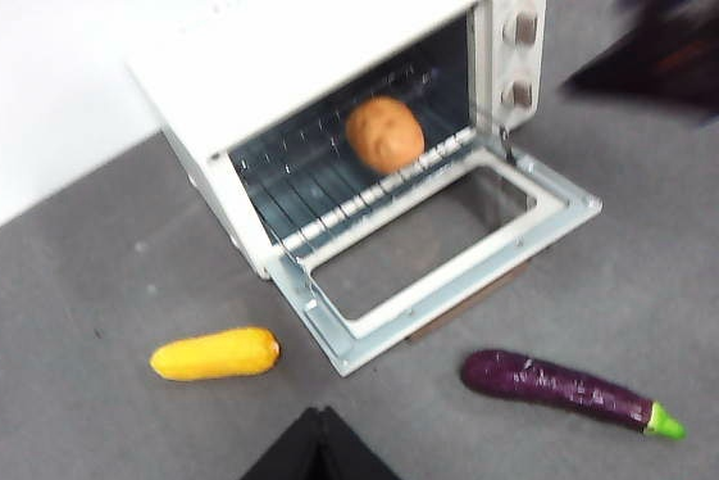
Please determine how far apart the oven seen at (285, 51) and the table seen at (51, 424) are.
A. 25.1 centimeters
B. 43.3 centimeters
C. 14.6 centimeters
B. 43.3 centimeters
I'm wondering whether the potato is less wide than 10 centimeters.
A. No
B. Yes
B. Yes
Find the distance between the potato and the camera.
A. 27.3 centimeters
B. 39.6 centimeters
C. 18.8 centimeters
D. 57.5 centimeters
D. 57.5 centimeters
Do you think the oven or the table is closer to the camera?
A. the oven
B. the table
A. the oven
